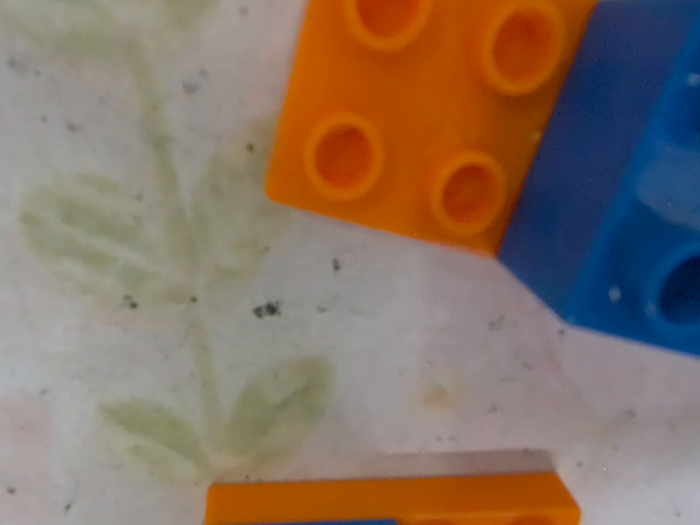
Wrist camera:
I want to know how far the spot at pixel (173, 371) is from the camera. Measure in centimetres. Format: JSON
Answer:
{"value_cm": 8.9}
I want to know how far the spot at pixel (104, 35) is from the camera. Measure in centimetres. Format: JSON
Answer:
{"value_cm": 7.3}
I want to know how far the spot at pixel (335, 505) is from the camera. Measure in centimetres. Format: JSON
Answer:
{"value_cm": 9.6}
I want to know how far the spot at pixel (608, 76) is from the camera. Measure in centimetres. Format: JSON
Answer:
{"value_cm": 6.5}
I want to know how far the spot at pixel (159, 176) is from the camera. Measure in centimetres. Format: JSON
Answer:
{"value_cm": 8.0}
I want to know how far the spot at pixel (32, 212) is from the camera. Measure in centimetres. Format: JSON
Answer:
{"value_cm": 7.8}
